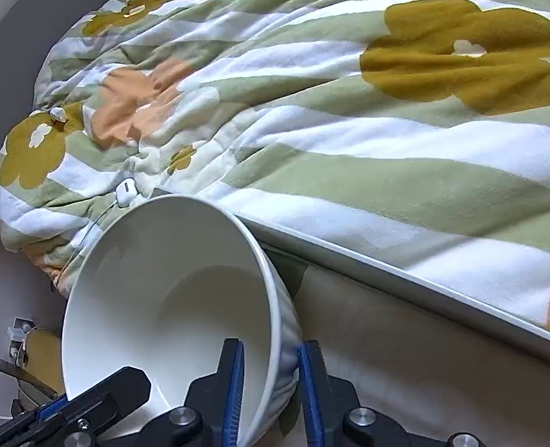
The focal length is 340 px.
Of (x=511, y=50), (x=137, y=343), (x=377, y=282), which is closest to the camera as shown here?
(x=377, y=282)

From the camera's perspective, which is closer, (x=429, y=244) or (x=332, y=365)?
(x=332, y=365)

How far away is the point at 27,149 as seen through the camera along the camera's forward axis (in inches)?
27.14

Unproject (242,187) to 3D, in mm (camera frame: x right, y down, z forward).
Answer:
(-43, -48, 452)

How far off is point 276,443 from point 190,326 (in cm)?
6.9

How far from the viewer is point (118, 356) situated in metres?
0.141

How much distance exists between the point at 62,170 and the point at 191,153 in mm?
341

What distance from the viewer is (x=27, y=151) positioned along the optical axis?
0.687 meters

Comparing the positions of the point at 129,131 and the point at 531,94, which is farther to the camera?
the point at 129,131

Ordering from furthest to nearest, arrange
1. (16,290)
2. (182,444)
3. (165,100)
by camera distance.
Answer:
(16,290) > (165,100) > (182,444)

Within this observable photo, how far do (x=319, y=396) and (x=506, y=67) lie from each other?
1.461ft

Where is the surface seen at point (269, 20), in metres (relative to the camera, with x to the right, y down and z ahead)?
(-0.008, -0.397, 0.583)

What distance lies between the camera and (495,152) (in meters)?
0.289

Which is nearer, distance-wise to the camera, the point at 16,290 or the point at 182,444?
the point at 182,444

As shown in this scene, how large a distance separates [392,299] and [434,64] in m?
0.382

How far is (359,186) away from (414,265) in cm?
9.9

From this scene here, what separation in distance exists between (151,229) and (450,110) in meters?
0.353

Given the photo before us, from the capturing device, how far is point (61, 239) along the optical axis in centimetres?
62.9

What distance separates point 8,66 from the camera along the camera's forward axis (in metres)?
0.776

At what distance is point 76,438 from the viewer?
5.5cm

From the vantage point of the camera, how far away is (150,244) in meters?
0.155

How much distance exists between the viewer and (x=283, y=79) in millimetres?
481

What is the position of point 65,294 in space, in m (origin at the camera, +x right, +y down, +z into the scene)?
(-0.434, 0.136, 0.600)
